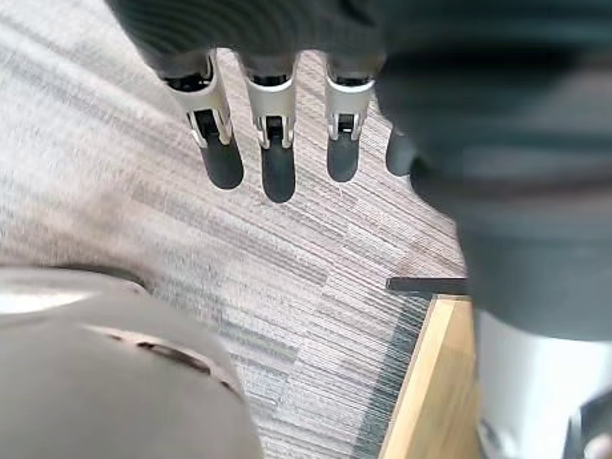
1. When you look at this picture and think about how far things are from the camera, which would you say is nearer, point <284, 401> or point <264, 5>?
Point <264, 5>.
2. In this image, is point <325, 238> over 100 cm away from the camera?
No.
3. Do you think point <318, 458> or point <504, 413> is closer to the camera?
Point <504, 413>.
